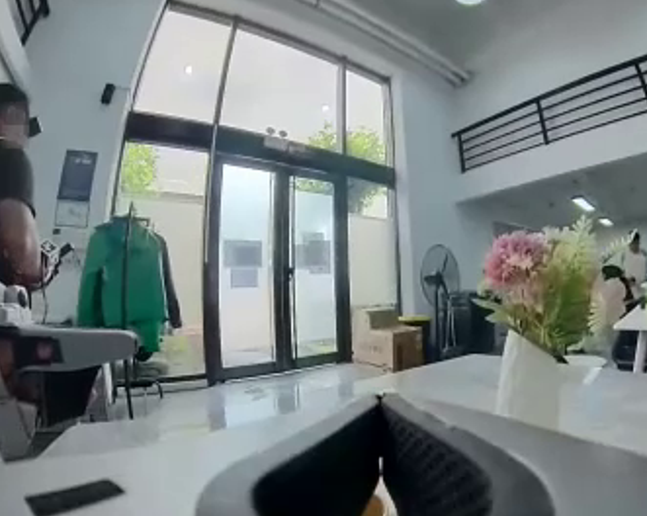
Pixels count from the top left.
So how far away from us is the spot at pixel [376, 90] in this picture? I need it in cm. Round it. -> roughly 418 centimetres
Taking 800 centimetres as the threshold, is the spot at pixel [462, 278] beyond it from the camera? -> no
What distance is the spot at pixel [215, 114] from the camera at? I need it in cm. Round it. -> roughly 298 centimetres
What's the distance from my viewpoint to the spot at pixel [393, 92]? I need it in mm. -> roughly 4133 millimetres
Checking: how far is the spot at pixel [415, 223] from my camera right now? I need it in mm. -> roughly 3857 millimetres
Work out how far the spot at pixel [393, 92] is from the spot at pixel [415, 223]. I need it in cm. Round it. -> roughly 214 centimetres
